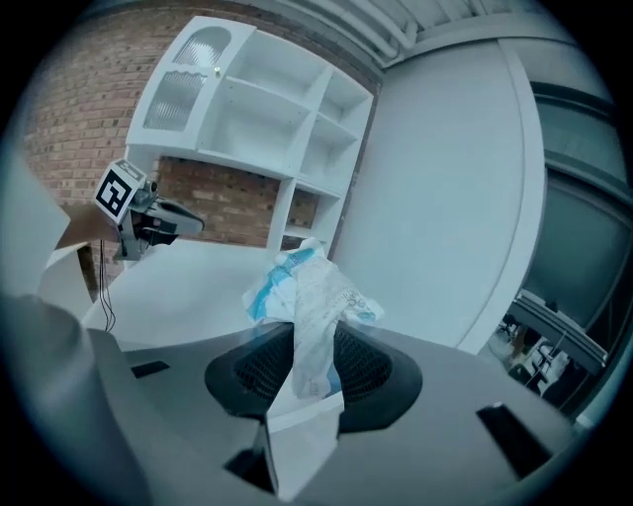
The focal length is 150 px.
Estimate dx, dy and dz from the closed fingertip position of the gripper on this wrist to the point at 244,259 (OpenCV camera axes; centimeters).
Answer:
(-41.3, -0.5, 71.7)

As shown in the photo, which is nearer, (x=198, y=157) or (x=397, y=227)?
(x=198, y=157)

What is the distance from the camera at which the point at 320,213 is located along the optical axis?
0.898 meters

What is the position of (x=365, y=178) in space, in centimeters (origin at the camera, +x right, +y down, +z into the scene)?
(35.4, -53.1, 99.7)

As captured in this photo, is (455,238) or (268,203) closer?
(455,238)

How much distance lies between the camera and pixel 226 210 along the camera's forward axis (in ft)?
2.563

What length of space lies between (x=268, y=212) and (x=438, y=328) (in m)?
1.133

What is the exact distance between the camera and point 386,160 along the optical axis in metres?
0.850

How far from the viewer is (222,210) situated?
767mm

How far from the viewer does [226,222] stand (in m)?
0.807

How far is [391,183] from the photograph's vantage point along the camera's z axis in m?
0.823

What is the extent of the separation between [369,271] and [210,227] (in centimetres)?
101.3

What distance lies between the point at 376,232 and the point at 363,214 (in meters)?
0.174

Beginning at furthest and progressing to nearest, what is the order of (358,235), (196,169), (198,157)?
(358,235) → (196,169) → (198,157)

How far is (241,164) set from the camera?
21.37 inches

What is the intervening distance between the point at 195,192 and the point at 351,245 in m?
1.050

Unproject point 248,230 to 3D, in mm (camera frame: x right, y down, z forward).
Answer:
(-426, -129, 886)

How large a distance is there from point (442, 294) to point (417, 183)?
0.585 metres

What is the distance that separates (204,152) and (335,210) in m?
0.648

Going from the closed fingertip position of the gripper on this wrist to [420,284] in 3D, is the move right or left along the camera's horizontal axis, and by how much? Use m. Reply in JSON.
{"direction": "right", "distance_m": 0.528}

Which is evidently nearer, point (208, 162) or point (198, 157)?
point (198, 157)

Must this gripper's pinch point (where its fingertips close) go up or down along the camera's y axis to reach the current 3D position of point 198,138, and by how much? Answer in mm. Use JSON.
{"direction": "up", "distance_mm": 452}

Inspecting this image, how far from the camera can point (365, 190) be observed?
996 mm

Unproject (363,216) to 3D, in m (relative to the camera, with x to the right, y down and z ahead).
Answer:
(0.324, -0.238, 0.997)

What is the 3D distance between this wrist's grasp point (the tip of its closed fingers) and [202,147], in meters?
0.732

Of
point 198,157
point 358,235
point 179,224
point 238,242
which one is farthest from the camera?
point 358,235

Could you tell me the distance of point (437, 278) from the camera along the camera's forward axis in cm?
58.9
